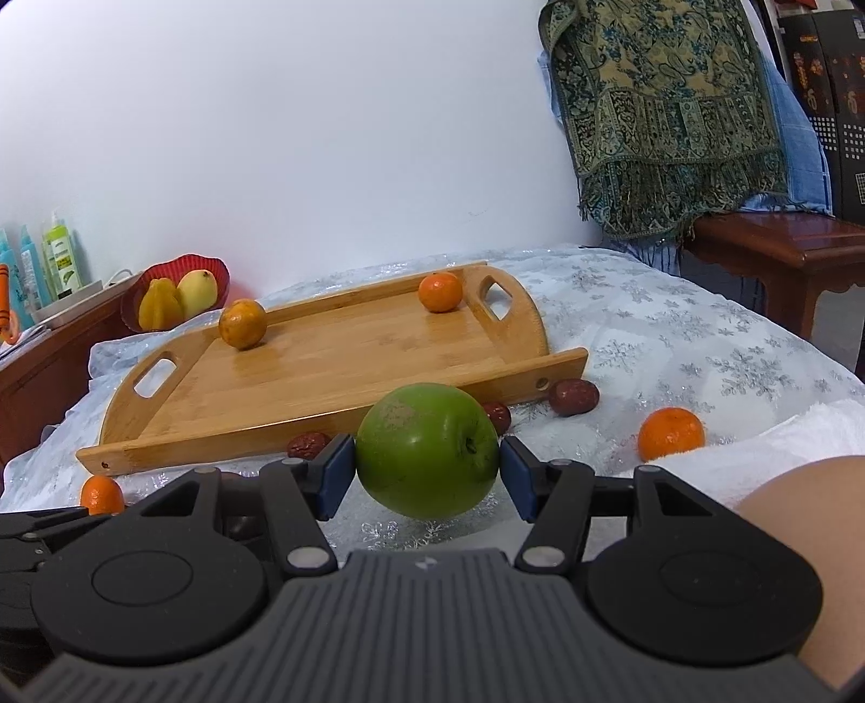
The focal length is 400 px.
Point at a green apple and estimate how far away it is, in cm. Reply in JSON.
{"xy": [427, 443], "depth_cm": 12.0}
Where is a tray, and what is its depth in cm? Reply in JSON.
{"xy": [328, 355], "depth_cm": 34.7}
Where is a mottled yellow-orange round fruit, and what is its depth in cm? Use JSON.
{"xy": [244, 318], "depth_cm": 38.0}
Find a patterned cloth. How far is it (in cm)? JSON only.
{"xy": [671, 133], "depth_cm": 61.1}
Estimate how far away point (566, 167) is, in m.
0.745
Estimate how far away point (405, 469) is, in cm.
11.9
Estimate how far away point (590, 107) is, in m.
0.646
